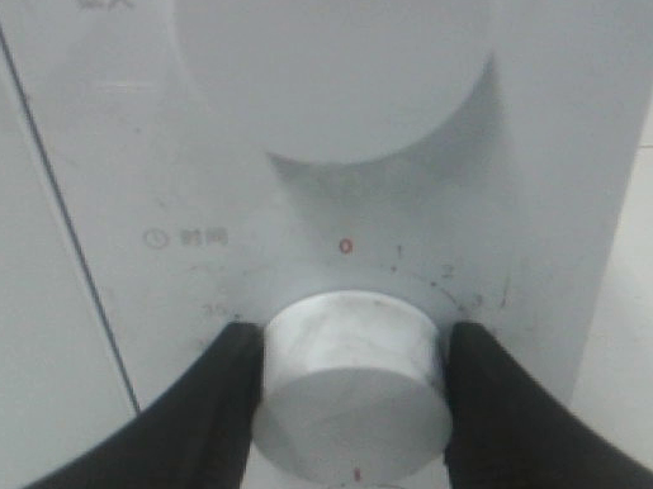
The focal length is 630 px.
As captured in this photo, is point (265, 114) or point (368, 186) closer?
point (265, 114)

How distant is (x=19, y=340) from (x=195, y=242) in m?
0.044

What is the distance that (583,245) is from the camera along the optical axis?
111 millimetres

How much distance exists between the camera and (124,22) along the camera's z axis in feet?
0.290

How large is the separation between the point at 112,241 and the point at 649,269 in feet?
0.883

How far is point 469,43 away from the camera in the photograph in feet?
0.235

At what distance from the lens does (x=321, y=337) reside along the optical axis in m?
0.112

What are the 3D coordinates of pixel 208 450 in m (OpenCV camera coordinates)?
(-0.015, 0.026, 0.085)

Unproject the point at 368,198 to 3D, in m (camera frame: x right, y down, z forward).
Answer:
(0.007, -0.008, 0.105)

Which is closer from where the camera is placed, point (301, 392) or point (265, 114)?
point (265, 114)

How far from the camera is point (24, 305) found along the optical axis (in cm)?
12.3

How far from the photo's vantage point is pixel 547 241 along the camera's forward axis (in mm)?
110

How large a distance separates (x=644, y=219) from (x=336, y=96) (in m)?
0.304

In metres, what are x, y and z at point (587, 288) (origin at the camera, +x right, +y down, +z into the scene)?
(0.049, 0.008, 0.117)

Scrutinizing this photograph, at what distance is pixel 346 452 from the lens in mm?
120

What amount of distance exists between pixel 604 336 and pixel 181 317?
208 mm

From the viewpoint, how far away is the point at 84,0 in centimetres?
8.7

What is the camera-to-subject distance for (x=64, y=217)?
0.110 m

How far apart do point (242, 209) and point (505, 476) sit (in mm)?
57

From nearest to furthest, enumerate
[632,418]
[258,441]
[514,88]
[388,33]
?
[388,33] → [514,88] → [258,441] → [632,418]

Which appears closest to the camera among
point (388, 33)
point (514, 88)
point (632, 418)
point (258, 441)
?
point (388, 33)

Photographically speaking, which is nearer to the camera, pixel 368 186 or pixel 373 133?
pixel 373 133

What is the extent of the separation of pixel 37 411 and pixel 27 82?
7.6 cm
